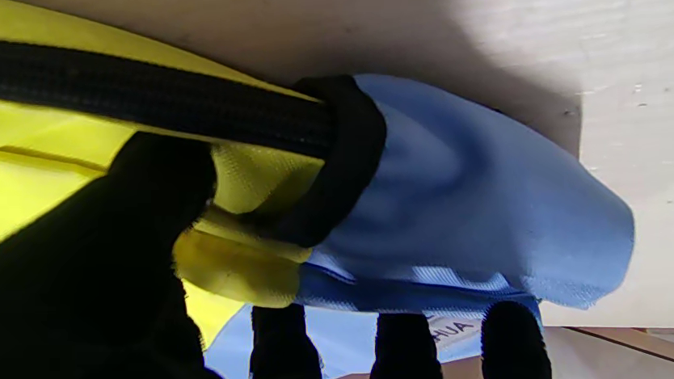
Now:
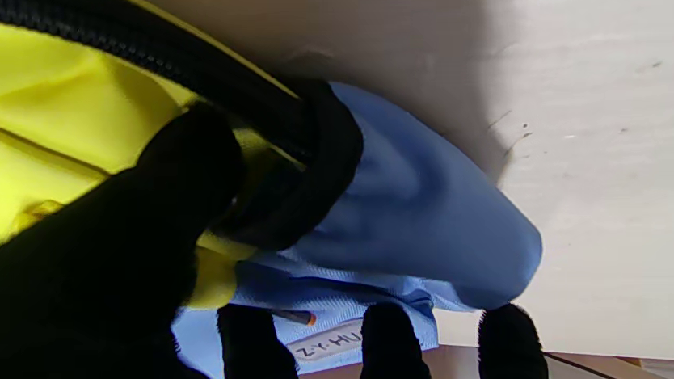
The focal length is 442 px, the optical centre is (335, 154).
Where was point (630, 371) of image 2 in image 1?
[639, 337]
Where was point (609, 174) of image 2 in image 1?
[653, 224]
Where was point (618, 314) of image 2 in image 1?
[638, 300]
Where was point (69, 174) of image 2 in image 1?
hidden
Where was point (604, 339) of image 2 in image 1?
[622, 316]
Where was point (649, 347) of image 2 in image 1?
[658, 320]
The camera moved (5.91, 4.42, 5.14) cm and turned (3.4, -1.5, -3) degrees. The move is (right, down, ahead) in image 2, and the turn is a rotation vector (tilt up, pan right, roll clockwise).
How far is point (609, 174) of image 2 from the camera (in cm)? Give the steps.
In image 1: (653, 224)
Lens distortion: small
Without the rotation = (653, 224) rotated by (-3.4, 1.5, 3) degrees = (670, 270)
Disparity in y = 270 - 174 = 96 px
Pixels from centre = 270 - 154 = 116 px
Depth = (focal length * move down - pixels from centre * move ahead) / disparity = (442 * 4.42 - 116 * 5.14) / 96 = (1953.64 - 596.24) / 96 = 1357.4 / 96 = 14.1 cm
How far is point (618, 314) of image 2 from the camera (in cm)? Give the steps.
In image 1: (638, 300)
Lens distortion: small
Without the rotation = (638, 300) rotated by (-3.4, 1.5, 3) degrees = (653, 350)
Disparity in y = 350 - 314 = 36 px
Pixels from centre = 350 - 154 = 196 px
Depth = (focal length * move down - pixels from centre * move ahead) / disparity = (442 * 4.42 - 196 * 5.14) / 36 = (1953.64 - 1007.44) / 36 = 946.2 / 36 = 26.3 cm
